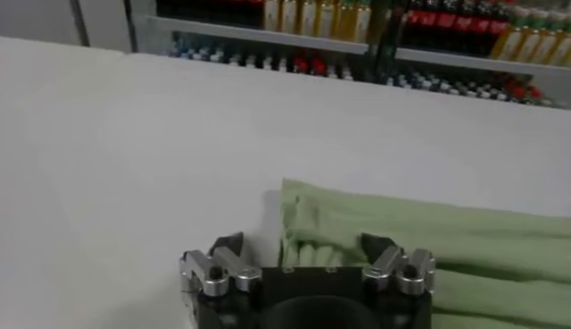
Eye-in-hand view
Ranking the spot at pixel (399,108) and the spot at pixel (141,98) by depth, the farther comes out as the spot at pixel (399,108).
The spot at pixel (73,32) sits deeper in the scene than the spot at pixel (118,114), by 54.7 inches.
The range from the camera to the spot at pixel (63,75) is 17.5 inches.
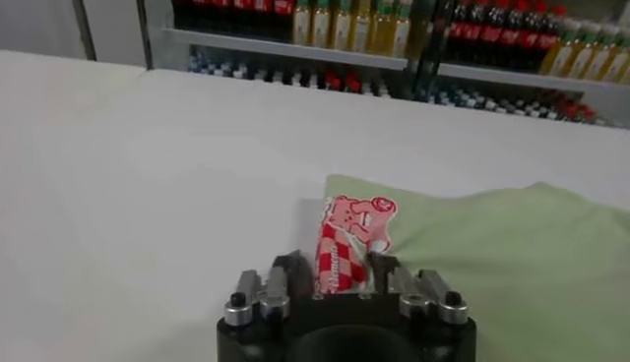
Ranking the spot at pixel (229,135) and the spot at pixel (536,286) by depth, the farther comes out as the spot at pixel (229,135).
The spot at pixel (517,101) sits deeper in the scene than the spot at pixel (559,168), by 40.3 inches.
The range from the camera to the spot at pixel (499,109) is 52.5 inches.
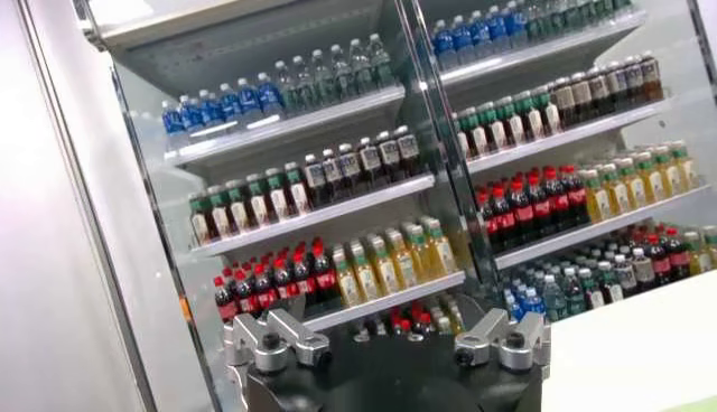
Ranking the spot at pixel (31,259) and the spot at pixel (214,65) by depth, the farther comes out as the spot at pixel (31,259).
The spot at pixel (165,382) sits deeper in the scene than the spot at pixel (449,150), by 25.4 inches.
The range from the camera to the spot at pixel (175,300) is 73.4 inches.
